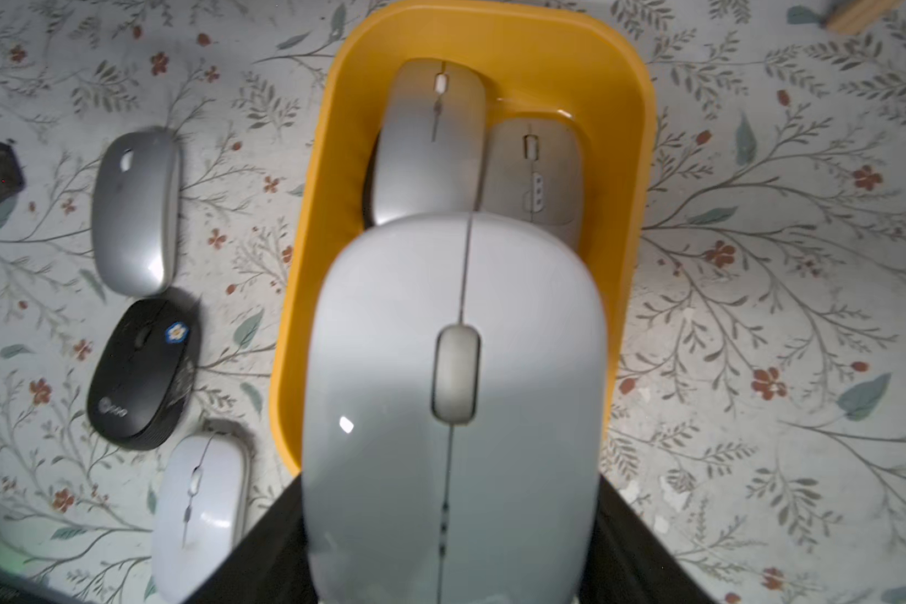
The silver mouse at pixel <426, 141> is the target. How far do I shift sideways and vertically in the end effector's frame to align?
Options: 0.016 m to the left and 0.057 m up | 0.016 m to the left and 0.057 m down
0.016 m to the left and 0.057 m up
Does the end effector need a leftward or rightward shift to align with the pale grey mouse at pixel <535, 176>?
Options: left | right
right
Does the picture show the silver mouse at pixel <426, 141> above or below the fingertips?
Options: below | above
above
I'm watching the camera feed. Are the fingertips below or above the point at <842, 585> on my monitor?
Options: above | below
above
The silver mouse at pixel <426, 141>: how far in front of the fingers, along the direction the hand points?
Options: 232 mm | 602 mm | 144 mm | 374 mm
144 mm
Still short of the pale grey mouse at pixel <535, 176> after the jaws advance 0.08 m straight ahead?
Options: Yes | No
Yes
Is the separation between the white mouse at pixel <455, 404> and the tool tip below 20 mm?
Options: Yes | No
No
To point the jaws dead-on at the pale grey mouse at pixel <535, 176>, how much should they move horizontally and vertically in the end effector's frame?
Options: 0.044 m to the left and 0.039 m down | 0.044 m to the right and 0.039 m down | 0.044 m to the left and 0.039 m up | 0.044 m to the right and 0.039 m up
0.044 m to the right and 0.039 m up
